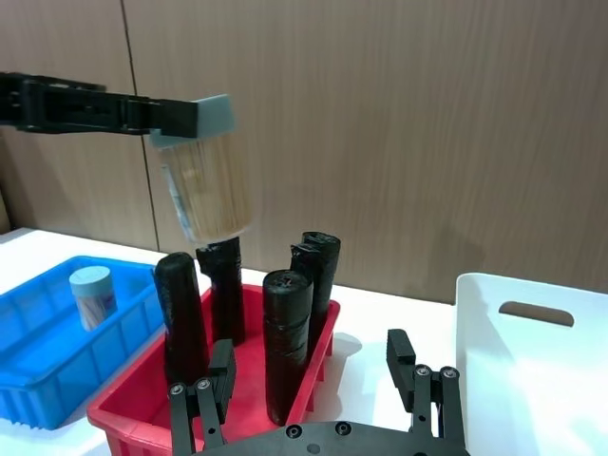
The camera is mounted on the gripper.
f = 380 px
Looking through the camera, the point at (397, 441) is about 11 cm away.
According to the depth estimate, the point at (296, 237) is 65 cm from the camera.
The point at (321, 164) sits 59 cm from the camera.
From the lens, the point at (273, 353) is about 35 cm away.
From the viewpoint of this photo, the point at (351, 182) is 59 cm away.
